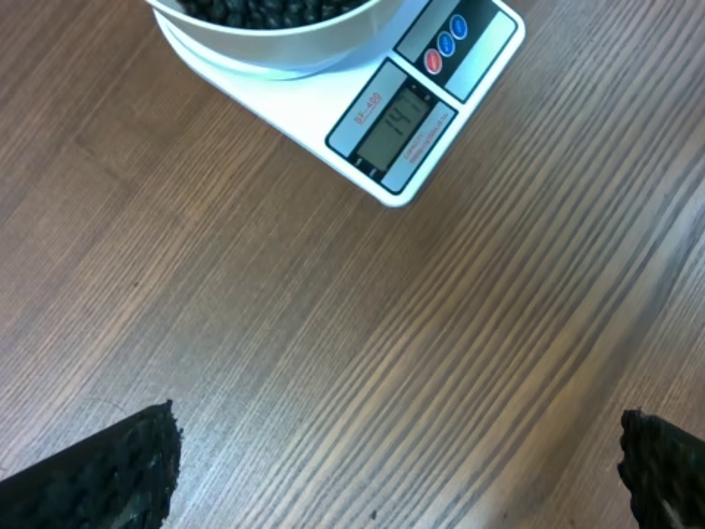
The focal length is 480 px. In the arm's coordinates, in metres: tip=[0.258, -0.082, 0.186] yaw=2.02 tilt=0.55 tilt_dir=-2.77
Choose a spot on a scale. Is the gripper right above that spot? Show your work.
Scale: pixel (375, 110)
Spot straight below the gripper: (395, 351)
Offset right in the picture ≈ -0.014 m
Offset up in the picture ≈ 0.143 m
Picture right, in the arm's axes = (cos(yaw), sin(yaw)) = (cos(2.02), sin(2.02)) = (-0.434, 0.901)
Picture up, in the arm's axes = (-sin(yaw), cos(yaw)) = (-0.901, -0.434)
Move = offset right × picture right + offset up × picture up = -0.014 × (-0.434, 0.901) + 0.143 × (-0.901, -0.434) = (-0.123, -0.075) m
New position = tip + move = (0.258, -0.082) + (-0.123, -0.075) = (0.135, -0.157) m
Distance to move = √((-0.123)² + (-0.075)²) = 0.144 m
Lined up (within 0.02 m)? 0.144 ≥ 0.02, so no
